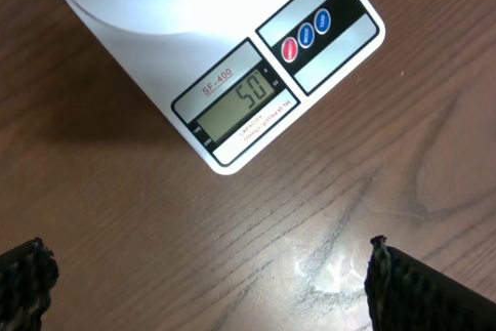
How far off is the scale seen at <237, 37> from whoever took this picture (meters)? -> 0.213 meters.
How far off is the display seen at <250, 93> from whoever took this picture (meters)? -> 0.217 meters.
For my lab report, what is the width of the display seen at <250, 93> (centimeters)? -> 1.9 centimeters.
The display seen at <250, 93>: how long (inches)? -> 2.0 inches.
